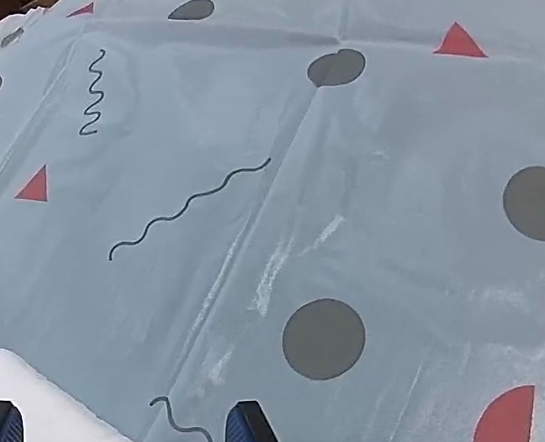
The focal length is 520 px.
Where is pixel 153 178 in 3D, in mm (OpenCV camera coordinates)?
(-59, -22, 255)

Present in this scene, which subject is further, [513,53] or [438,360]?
[513,53]

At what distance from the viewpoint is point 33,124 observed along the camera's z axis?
0.315 metres

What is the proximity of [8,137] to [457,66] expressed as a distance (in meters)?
0.284

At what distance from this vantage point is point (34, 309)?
0.776ft

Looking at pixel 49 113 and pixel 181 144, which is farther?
pixel 49 113

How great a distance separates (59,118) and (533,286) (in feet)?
0.927

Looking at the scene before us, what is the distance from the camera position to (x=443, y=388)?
0.165 meters

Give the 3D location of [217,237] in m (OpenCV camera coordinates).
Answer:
(-0.024, 0.007, 0.225)

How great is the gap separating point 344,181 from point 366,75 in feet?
0.206

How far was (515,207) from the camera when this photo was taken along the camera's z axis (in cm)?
19.0

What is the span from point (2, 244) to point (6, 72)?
0.581ft

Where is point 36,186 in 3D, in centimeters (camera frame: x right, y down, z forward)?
(-13.8, -2.3, 28.3)

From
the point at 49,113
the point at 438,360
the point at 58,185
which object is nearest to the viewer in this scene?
the point at 438,360

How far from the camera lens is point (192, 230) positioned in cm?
23.1

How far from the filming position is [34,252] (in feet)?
0.841

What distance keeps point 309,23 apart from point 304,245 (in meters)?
0.138

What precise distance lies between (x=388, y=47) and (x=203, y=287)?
5.99 inches

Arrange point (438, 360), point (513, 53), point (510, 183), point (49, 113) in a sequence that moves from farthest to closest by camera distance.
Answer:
point (49, 113) > point (513, 53) > point (510, 183) > point (438, 360)

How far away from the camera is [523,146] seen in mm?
201

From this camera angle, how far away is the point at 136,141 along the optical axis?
27.3cm

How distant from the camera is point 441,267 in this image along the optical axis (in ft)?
0.617

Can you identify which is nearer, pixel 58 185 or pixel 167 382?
pixel 167 382
